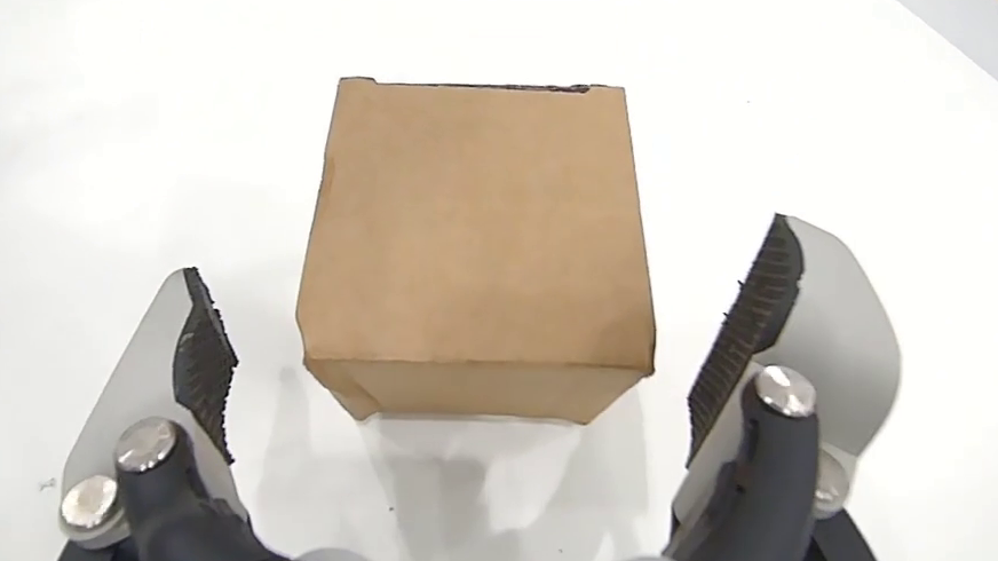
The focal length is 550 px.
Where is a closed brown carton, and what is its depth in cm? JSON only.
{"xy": [478, 227], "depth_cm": 13.3}
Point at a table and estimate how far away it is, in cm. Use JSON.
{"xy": [21, 54], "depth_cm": 27.4}
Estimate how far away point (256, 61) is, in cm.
27.5
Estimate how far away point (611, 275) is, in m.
0.128
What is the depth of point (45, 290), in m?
0.212
